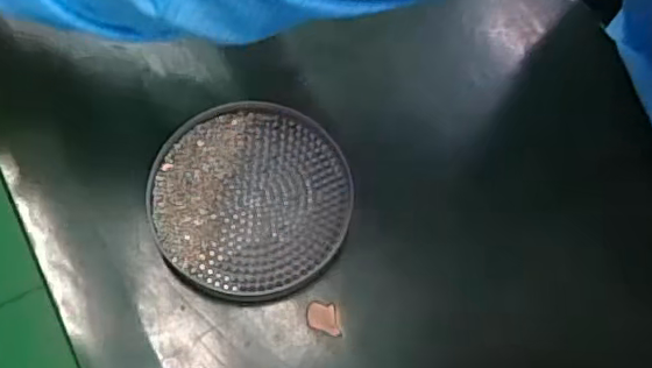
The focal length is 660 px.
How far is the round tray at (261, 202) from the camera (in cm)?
38.2
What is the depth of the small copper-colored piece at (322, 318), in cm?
37.5
